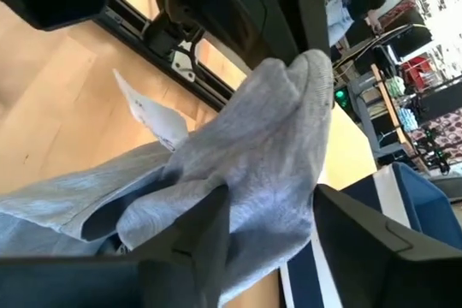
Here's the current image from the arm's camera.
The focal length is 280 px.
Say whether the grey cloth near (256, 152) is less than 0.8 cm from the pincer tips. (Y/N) N
